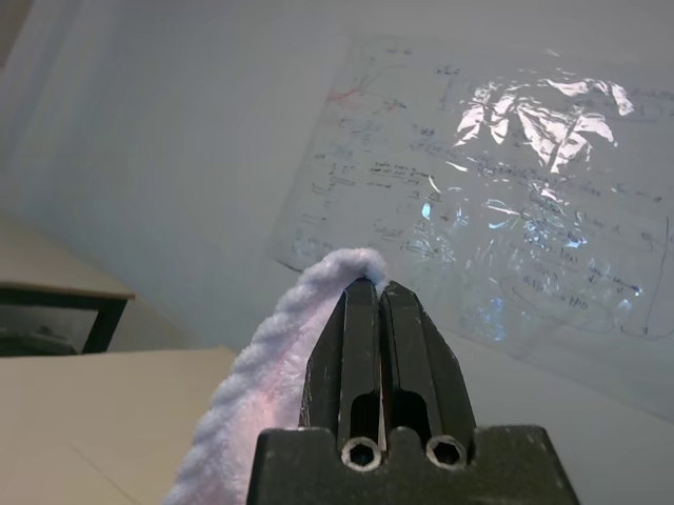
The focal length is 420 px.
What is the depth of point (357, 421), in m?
0.08
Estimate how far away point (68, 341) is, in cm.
192.0
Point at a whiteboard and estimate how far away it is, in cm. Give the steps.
Position in the image: (503, 174)
Endpoints: (469, 338), (574, 57)
Size in pixels = sqrt((574 - 469)**2 + (338 - 57)**2) = 300 px
Actual size ~ 80.6 cm
Depth = focal length * actual size / size in pixels = 420 * 80.6 / 300 = 112.8 cm
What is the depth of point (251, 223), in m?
1.46
